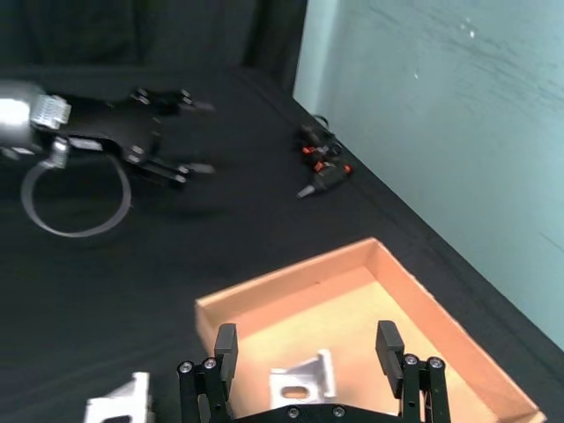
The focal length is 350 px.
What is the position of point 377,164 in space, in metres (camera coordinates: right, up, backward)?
(0.259, 0.129, -0.934)

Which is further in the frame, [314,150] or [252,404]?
[314,150]

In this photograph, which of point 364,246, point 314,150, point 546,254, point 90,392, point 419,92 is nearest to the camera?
point 90,392

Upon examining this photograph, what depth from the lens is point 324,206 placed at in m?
0.47

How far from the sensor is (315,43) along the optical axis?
1.01 metres

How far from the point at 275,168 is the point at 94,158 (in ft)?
0.80

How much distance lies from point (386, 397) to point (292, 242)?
0.18 meters

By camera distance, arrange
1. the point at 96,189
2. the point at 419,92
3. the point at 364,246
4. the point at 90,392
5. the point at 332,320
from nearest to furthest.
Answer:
the point at 90,392 → the point at 332,320 → the point at 364,246 → the point at 96,189 → the point at 419,92

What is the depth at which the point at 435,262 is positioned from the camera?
0.42 meters

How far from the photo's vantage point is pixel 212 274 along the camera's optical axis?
35.3cm

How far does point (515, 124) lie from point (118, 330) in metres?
0.69

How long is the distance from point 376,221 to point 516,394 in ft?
0.78

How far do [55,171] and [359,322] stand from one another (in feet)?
1.29

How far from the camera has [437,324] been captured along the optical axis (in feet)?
1.08

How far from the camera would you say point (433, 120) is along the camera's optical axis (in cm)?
75.5

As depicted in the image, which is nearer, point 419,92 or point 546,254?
point 546,254

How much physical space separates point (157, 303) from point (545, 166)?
25.19 inches

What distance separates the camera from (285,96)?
714mm

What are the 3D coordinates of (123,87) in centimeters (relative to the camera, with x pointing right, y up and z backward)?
(-28.1, 22.2, -61.5)

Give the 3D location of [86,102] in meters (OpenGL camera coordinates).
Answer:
(-0.172, 0.097, -0.304)

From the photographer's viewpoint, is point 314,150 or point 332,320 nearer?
point 332,320

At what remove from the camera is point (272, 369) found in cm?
28.6

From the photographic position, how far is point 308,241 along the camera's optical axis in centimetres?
41.4
